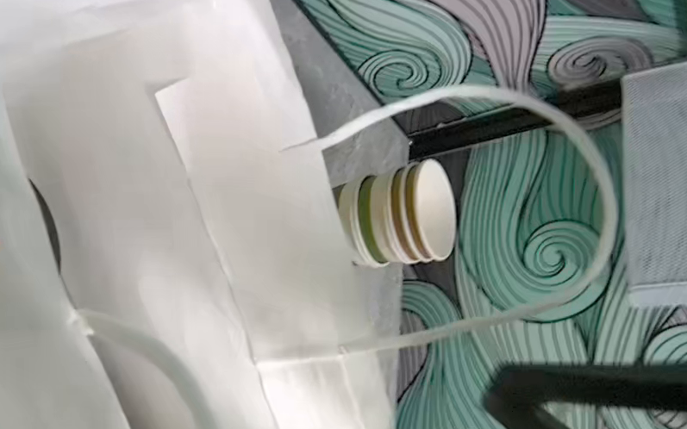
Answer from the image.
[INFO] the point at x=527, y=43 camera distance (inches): 36
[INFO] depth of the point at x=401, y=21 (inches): 34
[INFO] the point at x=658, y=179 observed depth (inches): 32
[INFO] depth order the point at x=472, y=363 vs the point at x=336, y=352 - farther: point at x=472, y=363
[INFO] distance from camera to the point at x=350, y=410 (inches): 9
